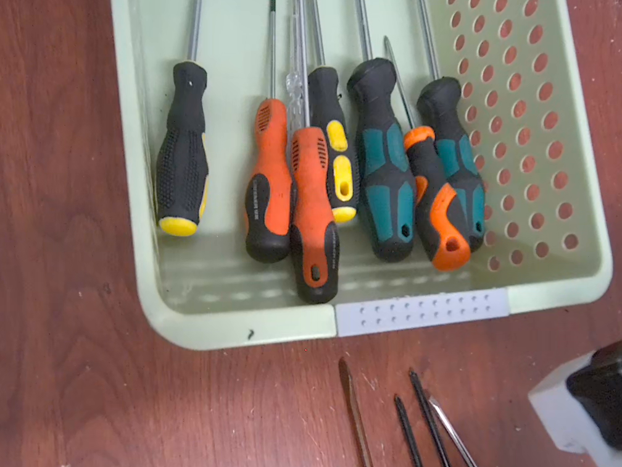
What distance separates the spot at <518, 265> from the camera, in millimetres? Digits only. 246
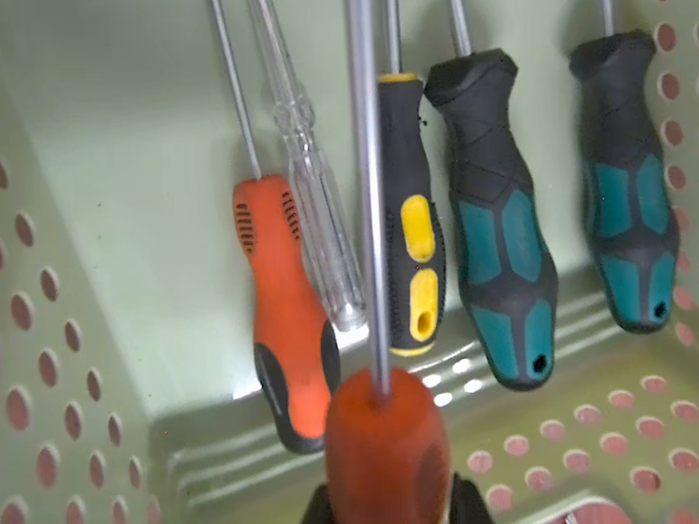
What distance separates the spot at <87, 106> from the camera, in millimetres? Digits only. 159
